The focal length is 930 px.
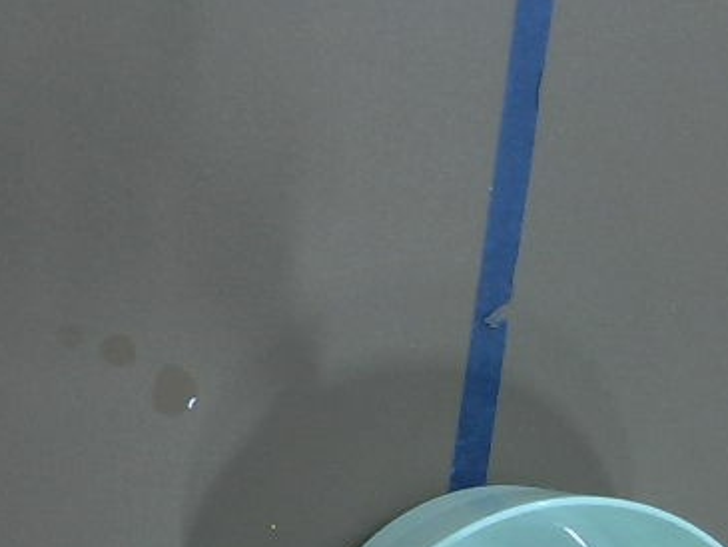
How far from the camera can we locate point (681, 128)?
0.798ft

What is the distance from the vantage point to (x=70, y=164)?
0.673ft

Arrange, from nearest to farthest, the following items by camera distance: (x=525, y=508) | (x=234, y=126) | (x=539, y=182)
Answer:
(x=525, y=508) < (x=234, y=126) < (x=539, y=182)

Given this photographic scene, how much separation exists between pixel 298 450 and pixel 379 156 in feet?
0.242

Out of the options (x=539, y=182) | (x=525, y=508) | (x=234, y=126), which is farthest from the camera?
(x=539, y=182)

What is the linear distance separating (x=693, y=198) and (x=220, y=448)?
138 mm

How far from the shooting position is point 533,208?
0.770 feet

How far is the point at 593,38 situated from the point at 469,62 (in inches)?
1.32

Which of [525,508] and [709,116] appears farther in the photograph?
[709,116]

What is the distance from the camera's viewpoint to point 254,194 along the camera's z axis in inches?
8.52

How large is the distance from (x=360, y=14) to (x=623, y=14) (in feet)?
0.225

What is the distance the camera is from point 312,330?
0.223 m

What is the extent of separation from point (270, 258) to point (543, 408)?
0.082 m

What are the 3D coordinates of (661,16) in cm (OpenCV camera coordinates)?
(7.6, -6.5, 23.9)

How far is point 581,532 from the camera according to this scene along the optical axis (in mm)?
232

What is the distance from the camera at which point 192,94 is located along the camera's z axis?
211mm

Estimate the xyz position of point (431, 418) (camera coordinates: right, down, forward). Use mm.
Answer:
(17, 36, 233)

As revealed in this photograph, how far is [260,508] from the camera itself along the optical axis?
0.223m

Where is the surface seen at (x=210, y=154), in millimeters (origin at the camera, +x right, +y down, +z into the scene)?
(-35, -27, 213)

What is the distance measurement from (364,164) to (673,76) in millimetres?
85

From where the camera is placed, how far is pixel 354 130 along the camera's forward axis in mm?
221

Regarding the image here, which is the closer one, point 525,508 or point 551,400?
point 525,508
